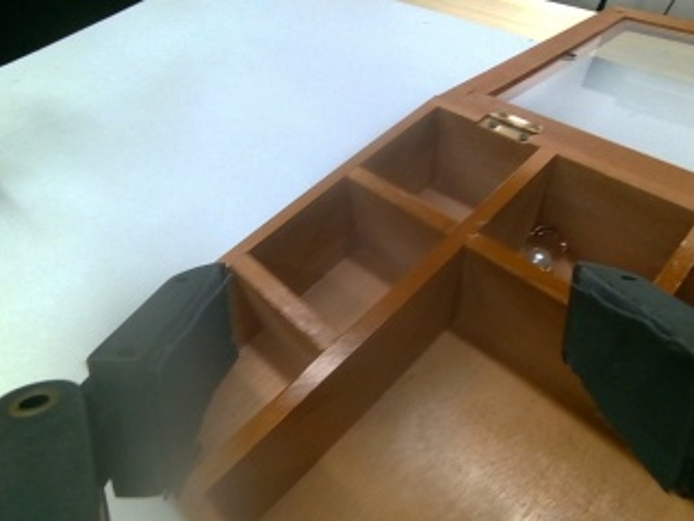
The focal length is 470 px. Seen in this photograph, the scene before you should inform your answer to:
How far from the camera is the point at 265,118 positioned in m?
0.336

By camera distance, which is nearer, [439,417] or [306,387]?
[306,387]

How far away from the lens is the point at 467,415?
7.18 inches

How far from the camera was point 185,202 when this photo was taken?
29.2 centimetres

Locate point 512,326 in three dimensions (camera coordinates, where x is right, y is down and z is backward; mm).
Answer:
(64, 25, -180)

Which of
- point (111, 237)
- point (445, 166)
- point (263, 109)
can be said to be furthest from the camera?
point (263, 109)

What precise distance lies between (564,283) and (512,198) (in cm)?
4.3

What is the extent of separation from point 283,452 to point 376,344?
47mm

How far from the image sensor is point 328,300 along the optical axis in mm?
226

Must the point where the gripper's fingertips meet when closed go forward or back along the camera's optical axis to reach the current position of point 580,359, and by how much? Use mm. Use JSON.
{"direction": "back", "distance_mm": 25}

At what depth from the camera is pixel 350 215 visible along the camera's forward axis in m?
0.223

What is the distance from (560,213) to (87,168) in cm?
30.6

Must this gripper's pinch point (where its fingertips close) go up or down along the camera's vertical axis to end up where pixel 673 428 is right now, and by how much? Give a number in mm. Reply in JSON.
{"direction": "down", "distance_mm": 18}

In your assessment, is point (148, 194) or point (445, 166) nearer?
point (445, 166)

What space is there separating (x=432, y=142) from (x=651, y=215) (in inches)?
4.19

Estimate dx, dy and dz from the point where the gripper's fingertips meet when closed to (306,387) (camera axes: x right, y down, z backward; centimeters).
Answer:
(-2.3, 3.3, -3.4)

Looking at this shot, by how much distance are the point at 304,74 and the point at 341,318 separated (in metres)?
0.228

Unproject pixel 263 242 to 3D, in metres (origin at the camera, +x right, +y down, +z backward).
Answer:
(-0.033, -0.007, -0.190)

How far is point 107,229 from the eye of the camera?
28.8 centimetres

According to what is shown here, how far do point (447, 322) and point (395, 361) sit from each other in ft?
0.112

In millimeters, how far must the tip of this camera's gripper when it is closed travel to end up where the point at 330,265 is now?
123

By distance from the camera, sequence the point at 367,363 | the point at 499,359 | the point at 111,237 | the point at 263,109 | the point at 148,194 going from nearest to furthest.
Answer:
the point at 367,363 → the point at 499,359 → the point at 111,237 → the point at 148,194 → the point at 263,109

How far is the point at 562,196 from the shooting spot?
0.671 feet

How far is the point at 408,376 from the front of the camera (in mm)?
196

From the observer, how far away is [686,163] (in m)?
0.248

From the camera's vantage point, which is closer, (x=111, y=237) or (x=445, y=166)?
(x=445, y=166)

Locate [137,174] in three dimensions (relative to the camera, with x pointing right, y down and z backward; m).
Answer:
(-0.140, -0.058, -0.318)
